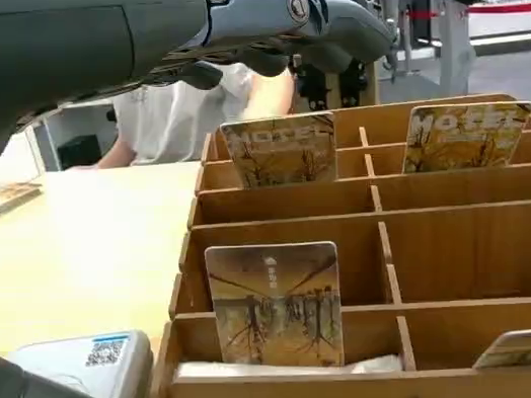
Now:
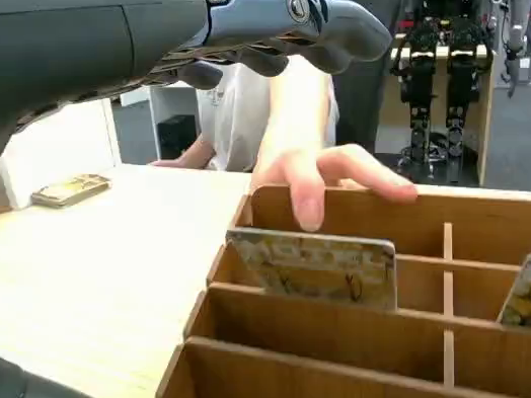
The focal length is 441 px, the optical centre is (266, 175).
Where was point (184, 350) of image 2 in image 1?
[191, 235]
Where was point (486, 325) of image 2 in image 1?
[396, 176]
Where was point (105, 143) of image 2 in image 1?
[29, 152]
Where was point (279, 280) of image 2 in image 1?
[254, 172]
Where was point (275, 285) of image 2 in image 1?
[251, 179]
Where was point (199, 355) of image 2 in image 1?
[208, 232]
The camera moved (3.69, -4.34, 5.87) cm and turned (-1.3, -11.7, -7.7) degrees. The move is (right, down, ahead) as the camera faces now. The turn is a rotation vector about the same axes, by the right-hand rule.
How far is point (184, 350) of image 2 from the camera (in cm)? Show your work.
Same point in image 1: (191, 235)
Lens distortion: small
Without the rotation = (191, 235) rotated by (1.3, 11.7, 7.7) degrees = (275, 220)
Parallax in y = 220 − 350 = -130 px
Pixels from centre = 220 − 175 = 45 px
Depth = (focal length × move down − pixels from centre × move ahead) ÷ parallax = (441 × (-4.34) − 45 × 5.87) ÷ (-130) = (-1913.94 − 264.15) ÷ (-130) = -2178.09 ÷ (-130) = 16.8 cm
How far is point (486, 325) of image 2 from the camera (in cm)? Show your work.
Same point in image 1: (396, 176)
Lens distortion: small
Without the rotation = (396, 176) rotated by (1.3, 11.7, 7.7) degrees = (501, 191)
Parallax in y = 191 − 325 = -134 px
Pixels from centre = 191 − 175 = 16 px
Depth = (focal length × move down − pixels from centre × move ahead) ÷ parallax = (441 × (-4.34) − 16 × 5.87) ÷ (-134) = (-1913.94 − 93.92) ÷ (-134) = -2007.86 ÷ (-134) = 15.0 cm
